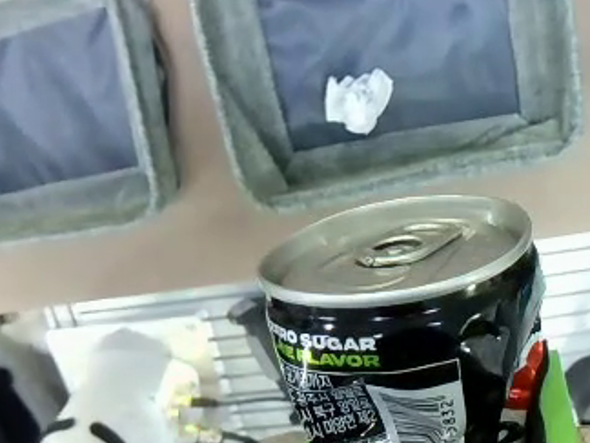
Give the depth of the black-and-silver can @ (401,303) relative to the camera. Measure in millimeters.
101 mm.
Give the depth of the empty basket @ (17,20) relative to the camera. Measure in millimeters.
586 mm.
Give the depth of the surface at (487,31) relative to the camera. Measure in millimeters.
537 mm.
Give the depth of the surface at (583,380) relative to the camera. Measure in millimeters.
783 mm.
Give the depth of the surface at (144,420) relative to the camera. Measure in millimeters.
781 mm.
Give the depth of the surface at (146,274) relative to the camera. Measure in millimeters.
681 mm.
